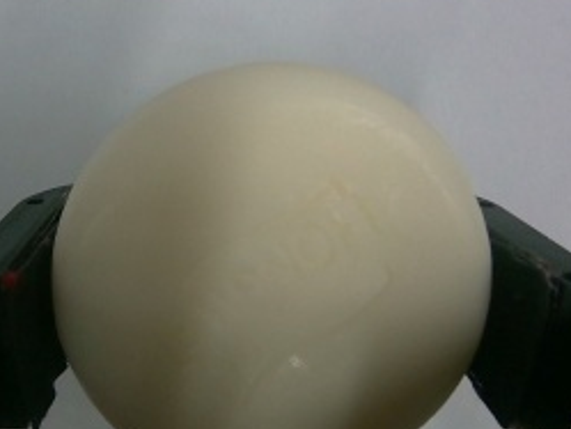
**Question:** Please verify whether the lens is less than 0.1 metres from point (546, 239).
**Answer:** Yes.

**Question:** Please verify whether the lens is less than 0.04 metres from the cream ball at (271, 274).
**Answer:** No.

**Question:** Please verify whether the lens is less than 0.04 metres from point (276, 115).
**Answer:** No.

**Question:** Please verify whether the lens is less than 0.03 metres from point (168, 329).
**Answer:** No.

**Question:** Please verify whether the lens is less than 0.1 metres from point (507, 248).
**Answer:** Yes.

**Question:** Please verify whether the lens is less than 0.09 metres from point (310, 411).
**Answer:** Yes.

